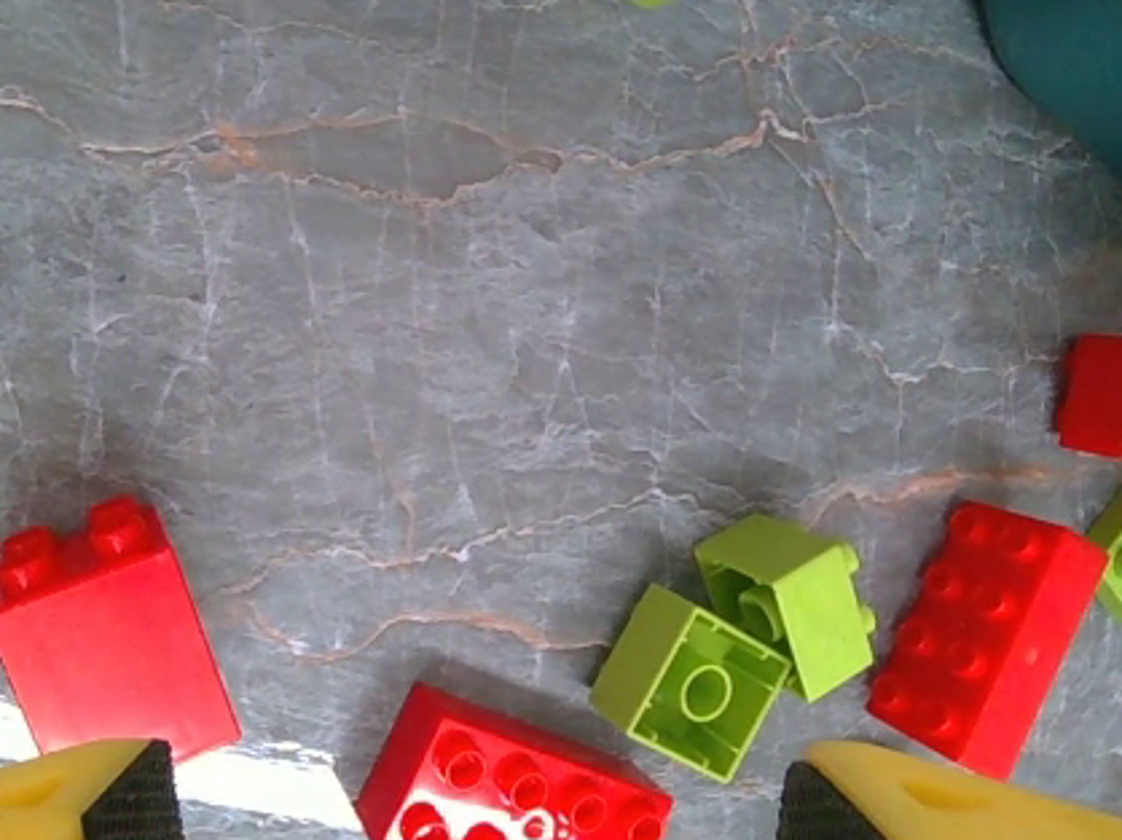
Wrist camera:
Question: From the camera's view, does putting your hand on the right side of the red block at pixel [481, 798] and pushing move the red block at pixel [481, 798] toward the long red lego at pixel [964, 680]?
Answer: No

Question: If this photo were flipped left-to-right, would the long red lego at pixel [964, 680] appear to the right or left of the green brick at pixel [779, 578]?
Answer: Left

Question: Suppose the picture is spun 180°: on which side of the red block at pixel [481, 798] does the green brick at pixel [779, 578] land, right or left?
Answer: Left

